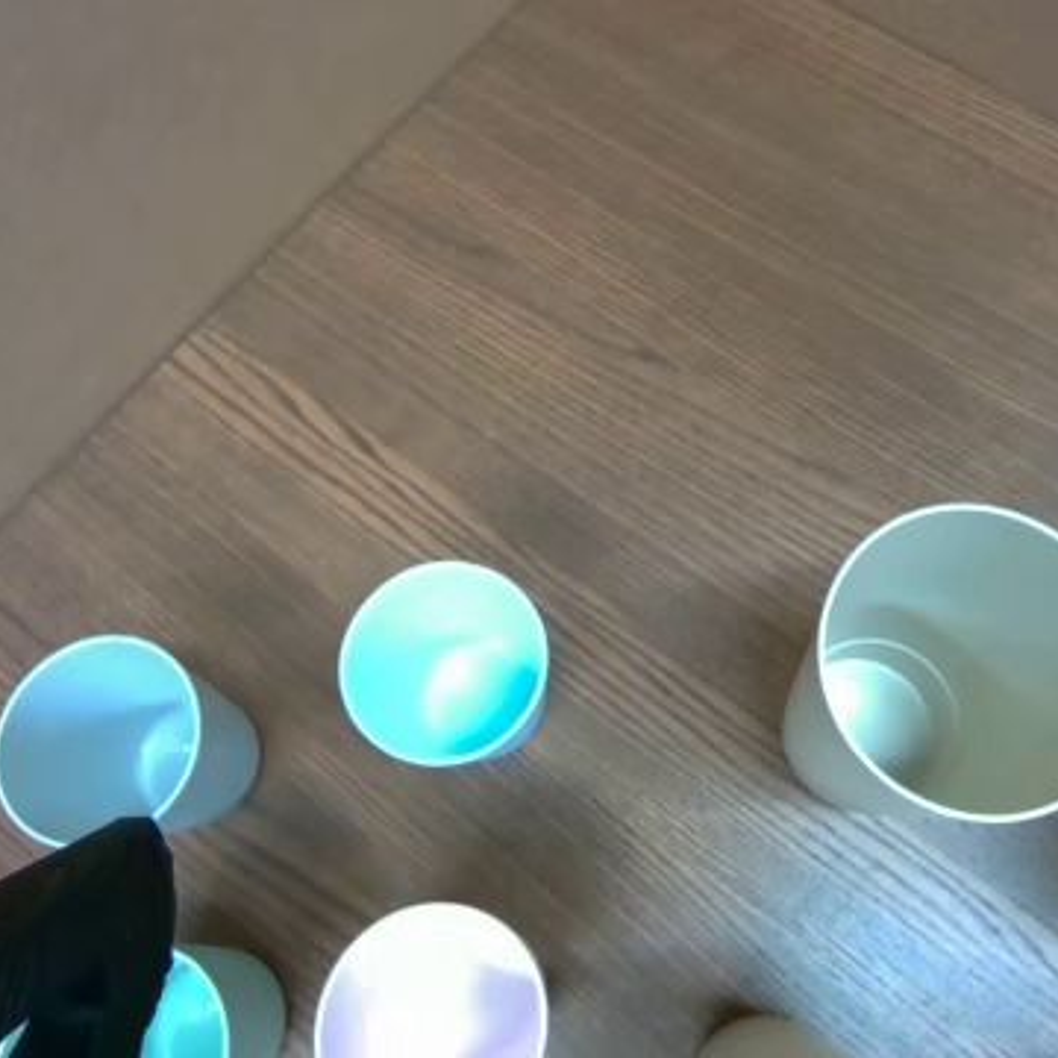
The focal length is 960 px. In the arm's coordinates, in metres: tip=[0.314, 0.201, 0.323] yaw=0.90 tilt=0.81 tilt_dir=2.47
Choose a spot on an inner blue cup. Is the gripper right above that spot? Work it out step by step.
Inner blue cup: pixel (445, 642)
Where the gripper would land: (644, 879)
Gap right in the image ≈ -0.087 m
Gap up in the image ≈ 0.097 m
Image right, in the arm's axes = (cos(yaw), sin(yaw)) = (cos(0.90), sin(0.90)) = (0.622, 0.783)
Image up, in the arm's axes = (-sin(yaw), cos(yaw)) = (-0.783, 0.622)
Move = gap right * image right + gap up * image up = -0.087 * (0.622, 0.783) + 0.097 * (-0.783, 0.622) = (-0.130, -0.008) m
New position = tip + move = (0.314, 0.201) + (-0.130, -0.008) = (0.184, 0.193) m
Length of the move = sqrt((-0.130)^2 + (-0.008)^2) = 0.130 m
Lined up (within 0.02 m)? 0.130 >= 0.02, so no
